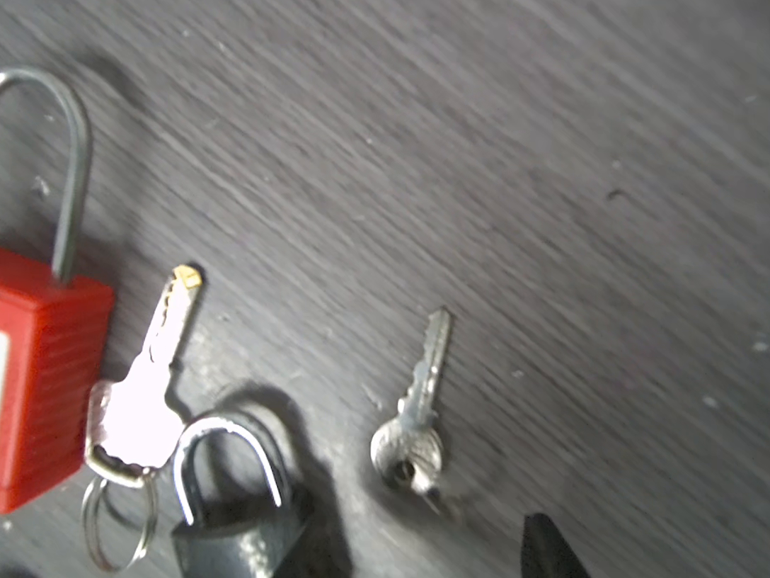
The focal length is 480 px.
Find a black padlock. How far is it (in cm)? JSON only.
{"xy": [228, 554], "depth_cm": 10.3}
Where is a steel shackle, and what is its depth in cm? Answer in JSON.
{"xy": [11, 76], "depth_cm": 10.2}
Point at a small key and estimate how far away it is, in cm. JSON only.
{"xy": [408, 448], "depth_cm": 10.8}
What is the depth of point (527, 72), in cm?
9.8
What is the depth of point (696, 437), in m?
0.100
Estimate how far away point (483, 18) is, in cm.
9.8
